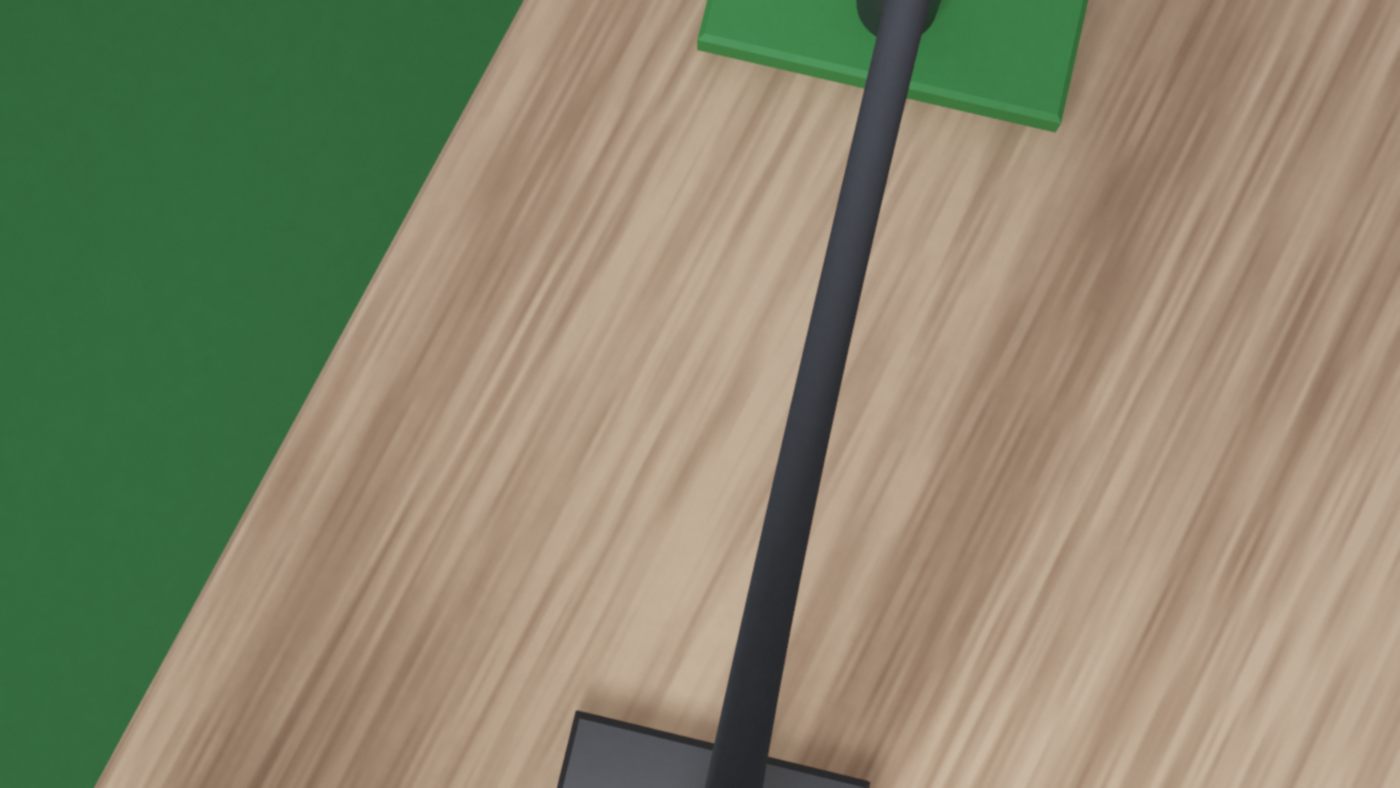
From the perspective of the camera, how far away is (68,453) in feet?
5.215

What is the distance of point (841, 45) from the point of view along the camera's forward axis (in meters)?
0.661

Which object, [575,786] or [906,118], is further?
[906,118]

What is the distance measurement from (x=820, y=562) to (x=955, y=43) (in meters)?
0.173

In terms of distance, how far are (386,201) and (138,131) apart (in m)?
0.207

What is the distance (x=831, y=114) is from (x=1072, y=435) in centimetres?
13.1

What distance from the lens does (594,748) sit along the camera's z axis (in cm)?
63.0

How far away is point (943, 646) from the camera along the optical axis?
64.9cm

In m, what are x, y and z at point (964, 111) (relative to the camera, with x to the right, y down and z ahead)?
(0.087, -0.093, 0.671)

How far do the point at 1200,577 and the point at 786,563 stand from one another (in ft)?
0.862

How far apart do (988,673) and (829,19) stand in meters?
0.216

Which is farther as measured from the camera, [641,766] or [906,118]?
[906,118]

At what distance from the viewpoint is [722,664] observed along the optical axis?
2.126ft

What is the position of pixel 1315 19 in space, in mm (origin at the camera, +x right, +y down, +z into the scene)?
(204, -124, 677)

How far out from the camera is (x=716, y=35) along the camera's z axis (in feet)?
2.171

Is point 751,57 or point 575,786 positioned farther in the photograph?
point 751,57

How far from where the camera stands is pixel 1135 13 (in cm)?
67.8

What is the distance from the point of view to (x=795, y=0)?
663mm

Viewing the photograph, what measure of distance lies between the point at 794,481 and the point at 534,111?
261 millimetres

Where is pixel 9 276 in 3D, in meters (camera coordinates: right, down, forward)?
(-0.544, -0.093, 1.609)

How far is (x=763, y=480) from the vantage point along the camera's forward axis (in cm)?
65.6
